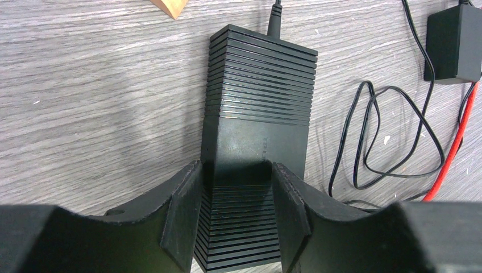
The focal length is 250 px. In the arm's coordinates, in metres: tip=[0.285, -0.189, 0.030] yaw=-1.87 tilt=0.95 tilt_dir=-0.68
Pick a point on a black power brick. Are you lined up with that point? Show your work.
Black power brick: pixel (454, 25)
Going straight down, the gripper lands at: (236, 167)
Offset right in the picture ≈ 0.230 m
Offset up in the picture ≈ 0.125 m
Picture right, in the arm's axes = (cos(yaw), sin(yaw)) = (cos(-1.87), sin(-1.87)) = (-0.295, -0.956)
Picture up, in the arm's axes = (-sin(yaw), cos(yaw)) = (0.956, -0.295)
Move = offset right * picture right + offset up * picture up = 0.230 * (-0.295, -0.956) + 0.125 * (0.956, -0.295) = (0.052, -0.257) m
New position = tip + move = (0.285, -0.189) + (0.052, -0.257) = (0.337, -0.446) m
Length of the move = sqrt(0.052^2 + (-0.257)^2) = 0.262 m
Lined up (within 0.02 m)? 0.262 >= 0.02, so no
